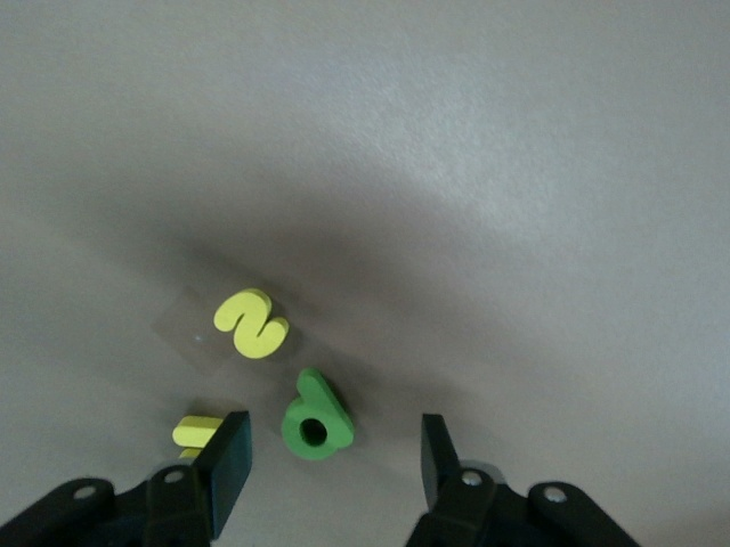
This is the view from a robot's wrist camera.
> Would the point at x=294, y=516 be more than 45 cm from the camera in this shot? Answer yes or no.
no
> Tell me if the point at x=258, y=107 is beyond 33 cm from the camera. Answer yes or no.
no
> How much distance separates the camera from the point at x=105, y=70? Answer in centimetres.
14.9 cm
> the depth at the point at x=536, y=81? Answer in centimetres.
14.8 cm
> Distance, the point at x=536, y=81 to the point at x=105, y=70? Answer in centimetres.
14.7 cm
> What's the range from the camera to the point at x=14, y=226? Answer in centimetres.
16.0 cm
